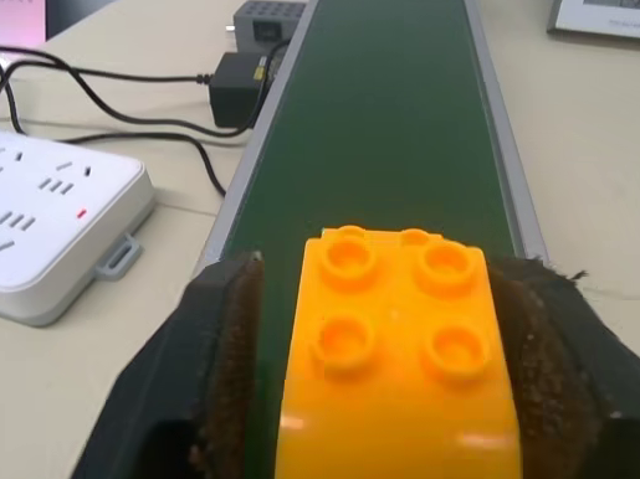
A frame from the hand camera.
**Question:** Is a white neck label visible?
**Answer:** No.

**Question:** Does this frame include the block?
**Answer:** Yes.

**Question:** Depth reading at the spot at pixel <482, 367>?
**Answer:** 7.2 cm.

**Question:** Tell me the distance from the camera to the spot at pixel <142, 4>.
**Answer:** 48.4 cm.

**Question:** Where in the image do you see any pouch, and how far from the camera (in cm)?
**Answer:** No pouch in this image.

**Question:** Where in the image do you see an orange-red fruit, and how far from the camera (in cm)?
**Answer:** Orange-red fruit not visible.

